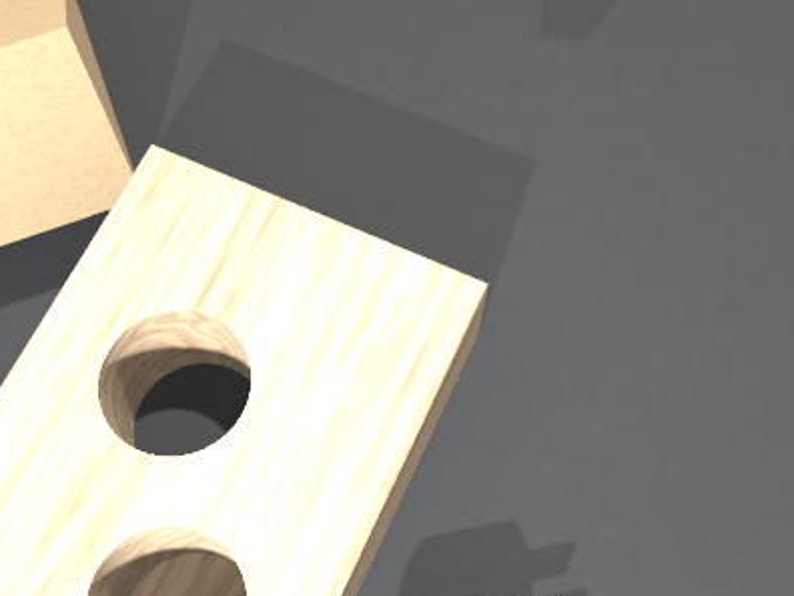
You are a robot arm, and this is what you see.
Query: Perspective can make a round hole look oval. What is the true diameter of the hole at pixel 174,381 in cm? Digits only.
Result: 3.9
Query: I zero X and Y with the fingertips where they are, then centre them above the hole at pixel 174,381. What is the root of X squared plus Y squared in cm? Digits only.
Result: 8.8
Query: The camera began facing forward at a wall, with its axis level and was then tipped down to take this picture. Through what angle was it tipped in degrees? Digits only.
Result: 66
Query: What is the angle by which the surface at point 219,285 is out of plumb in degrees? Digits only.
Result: 90
